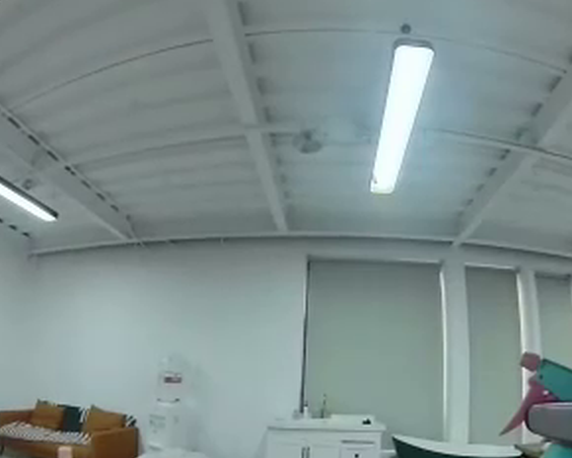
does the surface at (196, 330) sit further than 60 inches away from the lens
Yep.

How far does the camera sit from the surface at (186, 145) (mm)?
2424 millimetres.

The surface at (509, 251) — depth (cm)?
306.1 centimetres.

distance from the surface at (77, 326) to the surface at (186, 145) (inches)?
102.7 inches.

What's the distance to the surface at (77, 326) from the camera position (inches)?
125.2 inches.

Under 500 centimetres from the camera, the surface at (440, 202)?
Yep.

